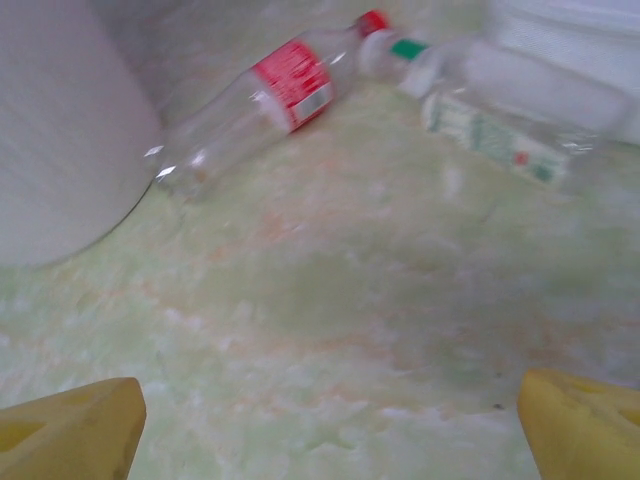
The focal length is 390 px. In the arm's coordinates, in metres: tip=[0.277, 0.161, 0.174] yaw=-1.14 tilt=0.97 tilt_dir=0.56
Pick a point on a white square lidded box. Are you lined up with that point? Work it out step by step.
White square lidded box: at (570, 30)
Going straight down, the gripper lands at: (385, 435)
Gap right in the picture ≈ 0.145 m
Gap up in the picture ≈ 0.217 m
Picture right, in the arm's axes = (cos(yaw), sin(yaw)) = (cos(-1.14), sin(-1.14)) = (0.418, -0.909)
Picture up, in the arm's axes = (-sin(yaw), cos(yaw)) = (0.909, 0.418)
Move = gap right × picture right + gap up × picture up = 0.145 × (0.418, -0.909) + 0.217 × (0.909, 0.418) = (0.258, -0.041) m
New position = tip + move = (0.277, 0.161) + (0.258, -0.041) = (0.535, 0.120) m
Distance to move = √(0.258² + (-0.041)²) = 0.261 m
Lined up (within 0.02 m)? 0.261 ≥ 0.02, so no
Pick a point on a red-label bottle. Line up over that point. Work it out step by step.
Red-label bottle: at (260, 100)
Going straight down, the gripper lands at: (385, 435)
Gap right in the picture ≈ -0.075 m
Gap up in the picture ≈ 0.253 m
Picture right, in the arm's axes = (cos(yaw), sin(yaw)) = (cos(-1.14), sin(-1.14)) = (0.418, -0.909)
Picture up, in the arm's axes = (-sin(yaw), cos(yaw)) = (0.909, 0.418)
Move = gap right × picture right + gap up × picture up = -0.075 × (0.418, -0.909) + 0.253 × (0.909, 0.418) = (0.199, 0.174) m
New position = tip + move = (0.277, 0.161) + (0.199, 0.174) = (0.476, 0.335) m
Distance to move = √(0.199² + 0.174²) = 0.264 m
Lined up to begin with (within 0.02 m)? 0.264 ≥ 0.02, so no
